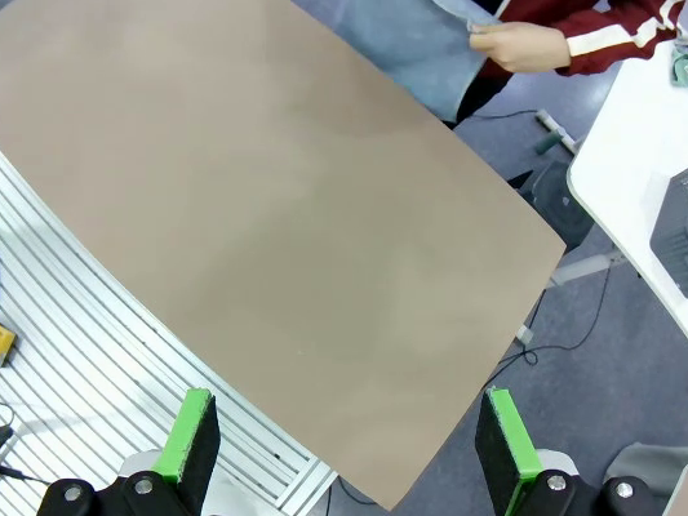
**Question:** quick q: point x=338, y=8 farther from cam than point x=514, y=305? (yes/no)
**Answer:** yes

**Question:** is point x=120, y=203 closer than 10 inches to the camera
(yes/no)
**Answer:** no

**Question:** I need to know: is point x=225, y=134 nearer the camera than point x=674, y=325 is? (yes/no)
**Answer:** yes

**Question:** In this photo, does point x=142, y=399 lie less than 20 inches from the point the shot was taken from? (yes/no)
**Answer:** no

